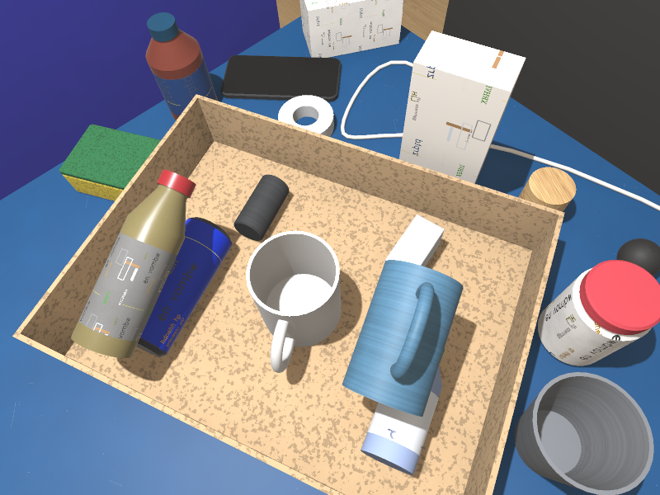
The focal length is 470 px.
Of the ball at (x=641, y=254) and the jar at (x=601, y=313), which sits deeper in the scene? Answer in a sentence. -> Between the ball at (x=641, y=254) and the jar at (x=601, y=313), the object deeper in the scene is the ball.
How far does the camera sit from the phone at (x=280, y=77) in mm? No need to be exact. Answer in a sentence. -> The phone at (x=280, y=77) lies at roughly 625 mm from the camera.
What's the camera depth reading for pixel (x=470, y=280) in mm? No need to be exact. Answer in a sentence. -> The range from the camera to pixel (x=470, y=280) is 488 mm.
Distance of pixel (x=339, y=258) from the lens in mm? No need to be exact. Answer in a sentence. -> From the viewpoint of this photo, pixel (x=339, y=258) is 505 mm away.
